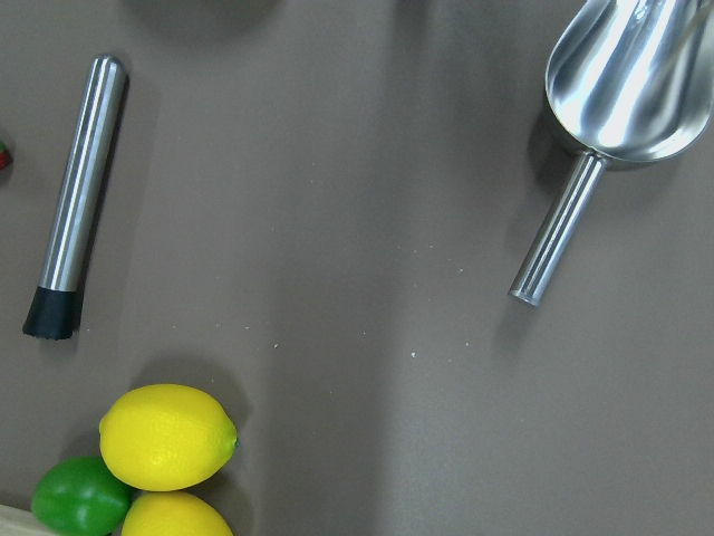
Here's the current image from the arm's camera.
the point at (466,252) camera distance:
347 mm
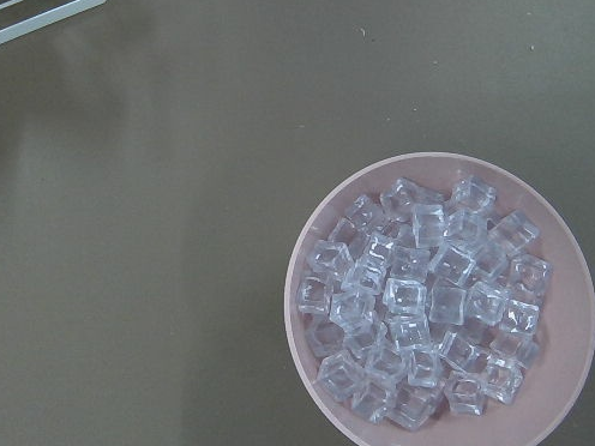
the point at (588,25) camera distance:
507 mm
